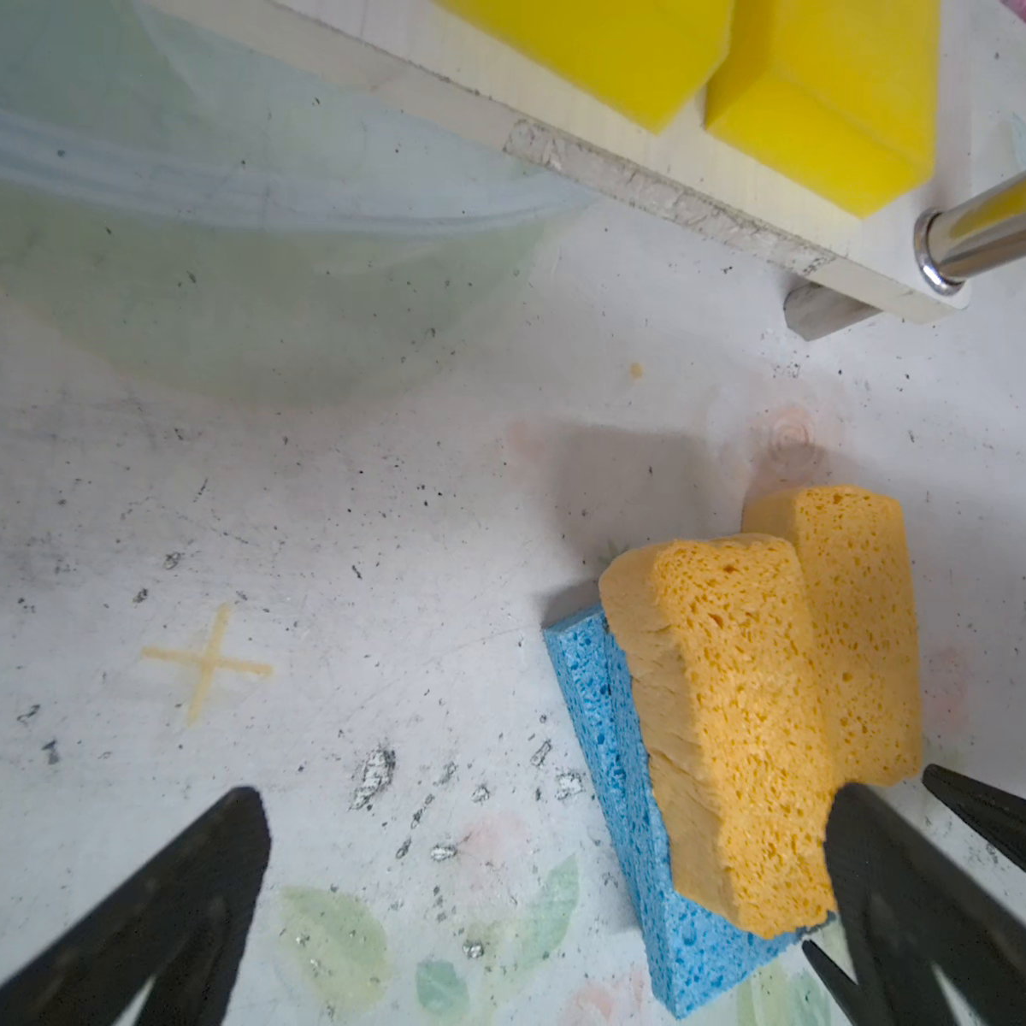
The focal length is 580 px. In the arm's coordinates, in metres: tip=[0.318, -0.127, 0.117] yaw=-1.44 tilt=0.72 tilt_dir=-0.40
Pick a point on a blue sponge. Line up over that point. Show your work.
Blue sponge: at (704, 956)
Spot straight below the gripper: (415, 704)
Error right in the picture ~ 0.092 m
Error up in the picture ~ -0.080 m
Picture right, in the arm's axes = (cos(yaw), sin(yaw)) = (cos(-1.44), sin(-1.44)) = (0.130, -0.991)
Picture up, in the arm's axes = (-sin(yaw), cos(yaw)) = (0.991, 0.130)
Move = error right * picture right + error up * picture up = 0.092 * (0.130, -0.991) + (-0.080) * (0.991, 0.130) = (-0.067, -0.102) m
Goal = tip + move = (0.318, -0.127) + (-0.067, -0.102) = (0.251, -0.229) m
Length of the move = sqrt((-0.067)**2 + (-0.102)**2) = 0.122 m
Lined up already (within 0.02 m)? 0.122 >= 0.02, so no
